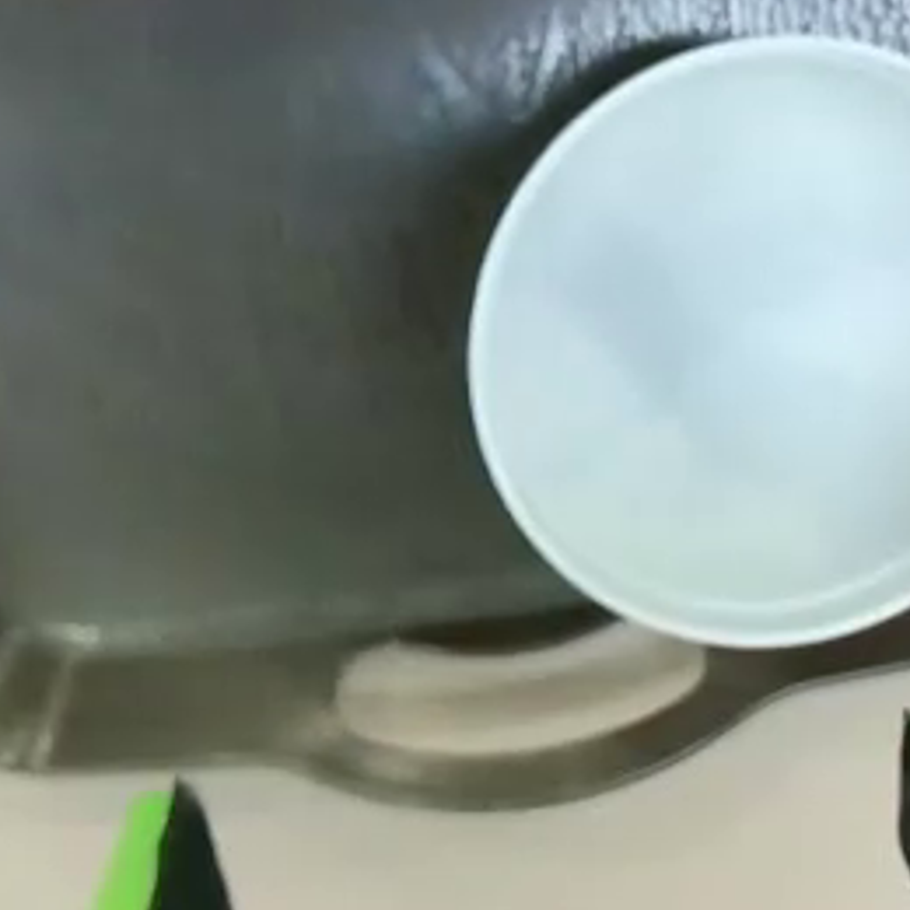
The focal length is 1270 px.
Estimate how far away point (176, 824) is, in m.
0.115
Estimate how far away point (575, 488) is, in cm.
27.6
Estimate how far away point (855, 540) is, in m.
0.283
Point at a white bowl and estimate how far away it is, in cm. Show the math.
Location: (778, 327)
Opposite edges: (775, 40), (775, 645)
Apparent size = 645 - 40 = 605 px
Actual size ≈ 13.4 cm
Depth = focal length × actual size / apparent size = 1270 × 13.4 / 605 = 28.1 cm
